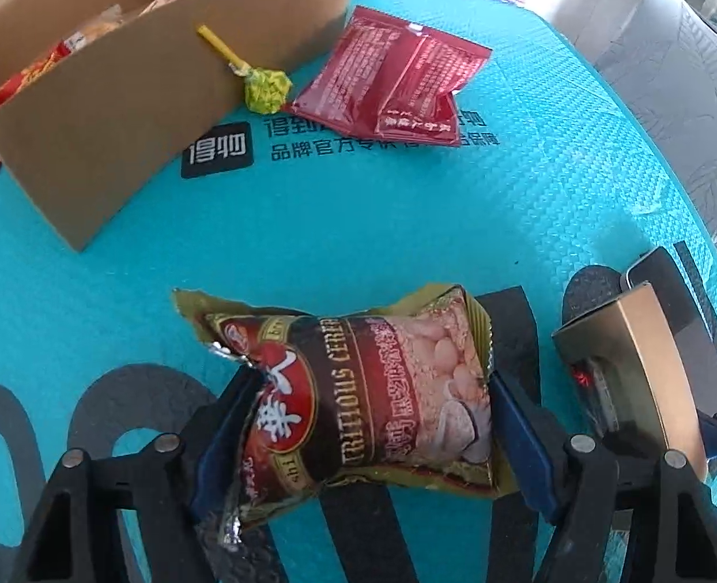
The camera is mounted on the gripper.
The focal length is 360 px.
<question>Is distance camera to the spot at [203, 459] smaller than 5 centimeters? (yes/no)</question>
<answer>no</answer>
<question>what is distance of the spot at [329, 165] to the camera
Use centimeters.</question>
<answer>I'd estimate 16.8 centimeters.</answer>
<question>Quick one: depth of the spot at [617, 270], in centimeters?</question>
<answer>It's roughly 17.1 centimeters from the lens.</answer>
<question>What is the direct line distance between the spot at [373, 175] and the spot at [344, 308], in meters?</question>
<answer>Estimated: 0.072 meters.</answer>
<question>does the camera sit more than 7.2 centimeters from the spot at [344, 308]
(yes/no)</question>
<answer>yes</answer>
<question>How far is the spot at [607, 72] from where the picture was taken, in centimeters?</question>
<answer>39.4 centimeters or so.</answer>
